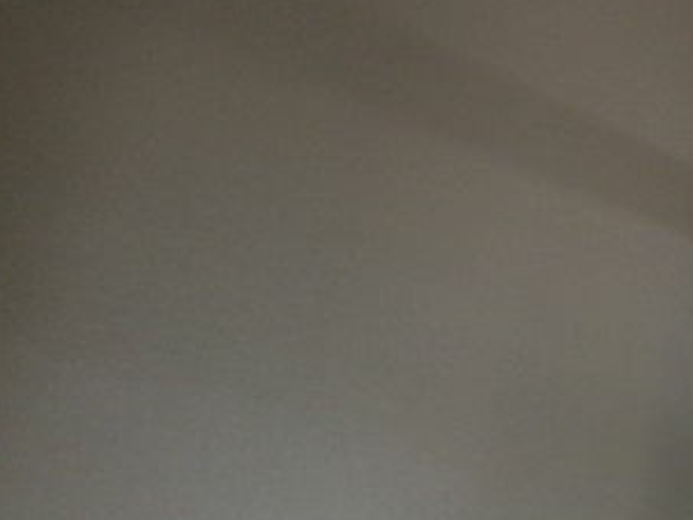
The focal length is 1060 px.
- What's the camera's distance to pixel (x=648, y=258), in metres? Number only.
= 0.483
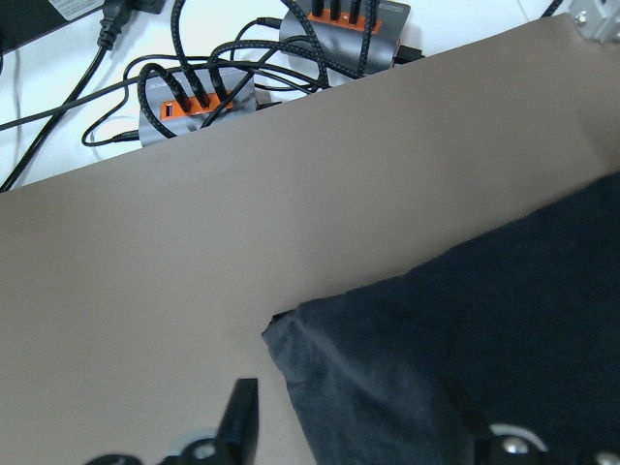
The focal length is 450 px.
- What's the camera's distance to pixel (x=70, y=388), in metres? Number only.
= 0.256
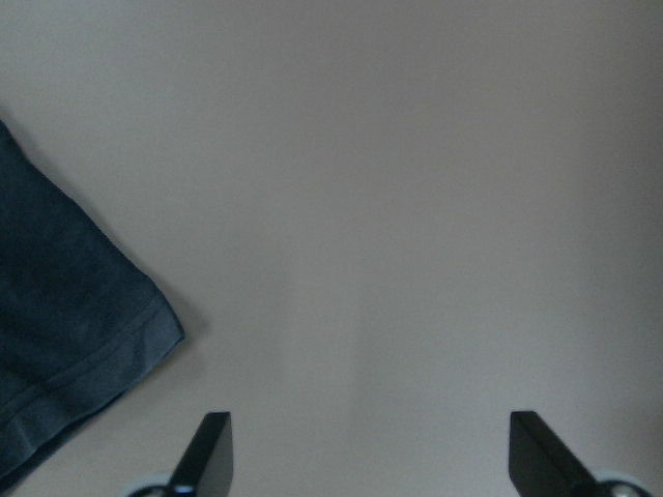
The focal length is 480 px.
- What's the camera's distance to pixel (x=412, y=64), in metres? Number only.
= 0.307
